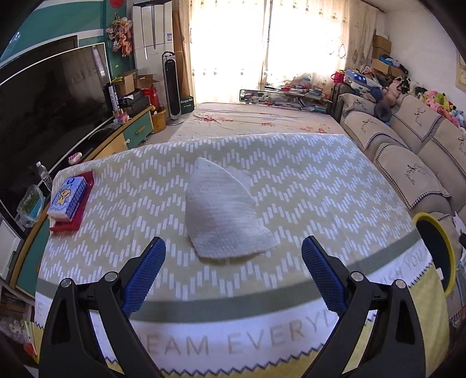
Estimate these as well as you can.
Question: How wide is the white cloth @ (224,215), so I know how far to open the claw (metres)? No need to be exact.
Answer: 0.07 m

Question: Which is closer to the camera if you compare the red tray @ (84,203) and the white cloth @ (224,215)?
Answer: The white cloth

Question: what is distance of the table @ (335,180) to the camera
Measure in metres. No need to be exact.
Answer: 0.25 m

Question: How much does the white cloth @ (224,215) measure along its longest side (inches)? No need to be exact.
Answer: 4 in

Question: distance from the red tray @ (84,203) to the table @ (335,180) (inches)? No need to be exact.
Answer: 15 in

